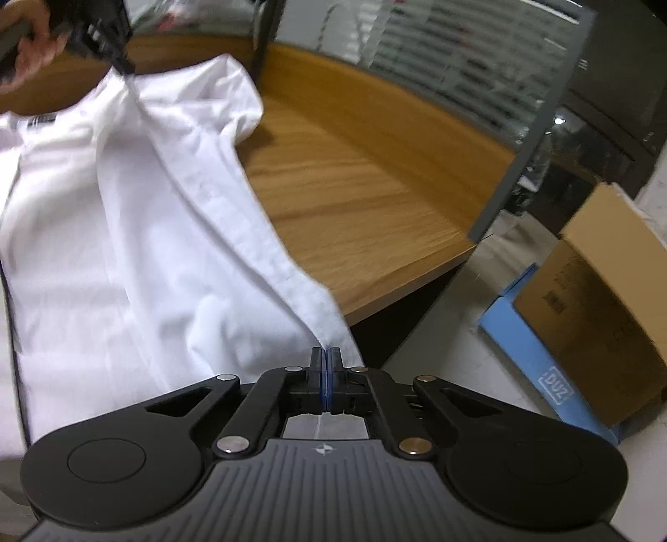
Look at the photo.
Compute the depth of the surface at (x=120, y=358) in camera coordinates. In cm, please. The surface at (x=120, y=358) is at a depth of 13.1 cm.
please estimate depth for the blue box at (x=537, y=362)
In cm, please. The camera is separated from the blue box at (x=537, y=362) by 37.3 cm.
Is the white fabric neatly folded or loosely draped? The white fabric is loosely draped, with visible creases and folds.
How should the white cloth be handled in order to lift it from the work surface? Pinch an edge or raised fold gently.
Distance of the surface at (x=443, y=105) from camera < 20 cm? Yes or no? No.
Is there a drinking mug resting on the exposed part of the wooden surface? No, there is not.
What's the camera's distance to the surface at (x=260, y=234), in cm? Along the camera's viewing axis, the surface at (x=260, y=234) is 20.8 cm out.
